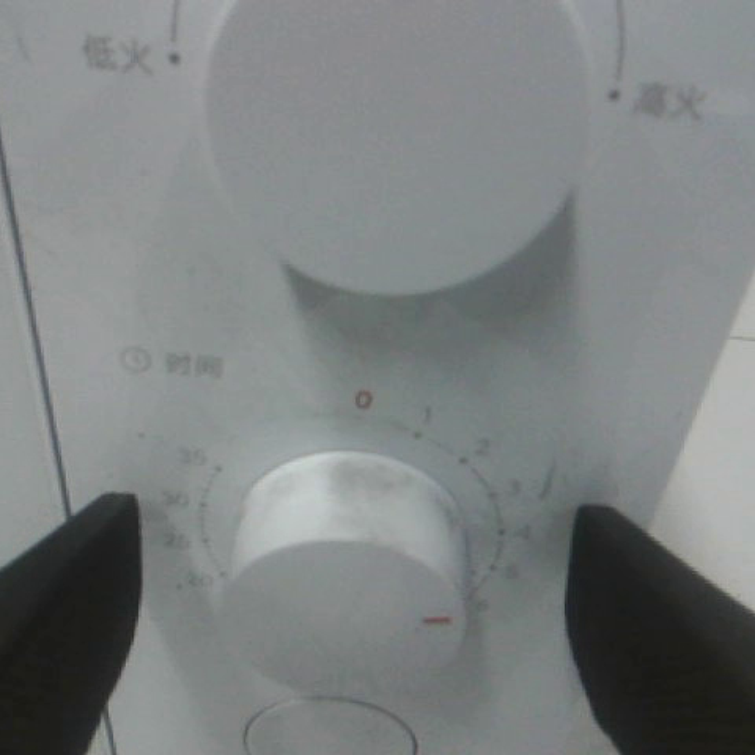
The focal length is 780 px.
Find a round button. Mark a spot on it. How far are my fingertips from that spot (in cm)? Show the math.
Where the fingertips would meet: pixel (367, 554), depth: about 12.0 cm
Round button: pixel (398, 142), depth: about 7.4 cm
Forward = object depth - fingertip depth = 7.4 - 12.0 = -4.6 cm
Right of the fingertips: about 0.3 cm
Down from the fingertips: about -5.1 cm
Straight-line distance = sqrt(forward^2 + right^2 + down^2) = sqrt((-4.6)^2 + 0.3^2 + (-5.1)^2) = 6.9 cm
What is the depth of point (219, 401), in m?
0.11
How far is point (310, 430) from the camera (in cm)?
11.3
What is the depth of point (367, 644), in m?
0.12
